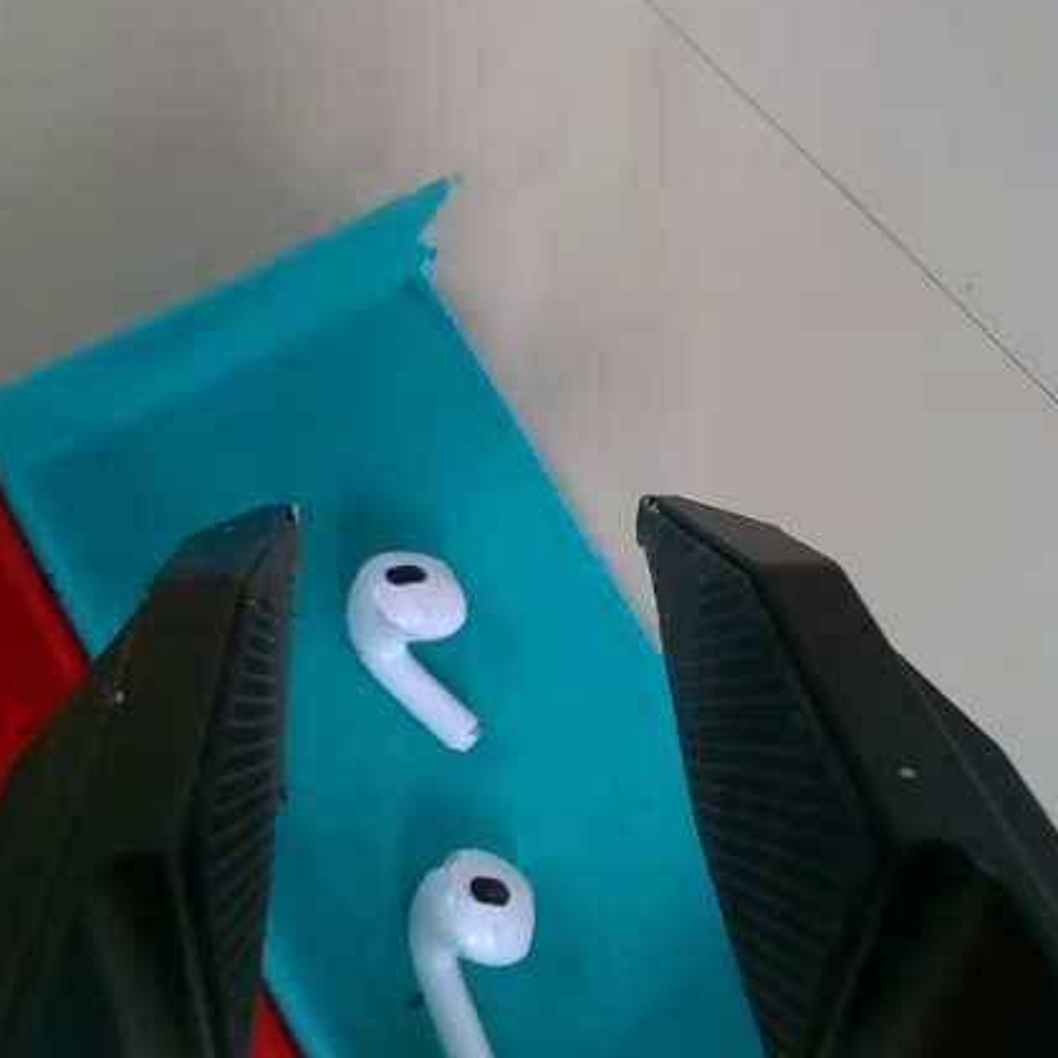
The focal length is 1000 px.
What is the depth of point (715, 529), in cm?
8.6
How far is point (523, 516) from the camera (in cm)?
16.7
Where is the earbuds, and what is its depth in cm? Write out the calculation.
Pixel: (395, 604)
Edge pixels: (399, 551), (419, 724)
Apparent span = sqrt((419 - 399)^2 + (724 - 551)^2) = 174 px
Real span ≈ 2.6 cm
Depth = focal length * real span / apparent span = 1000 * 2.6 / 174 = 14.9 cm
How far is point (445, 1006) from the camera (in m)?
0.138
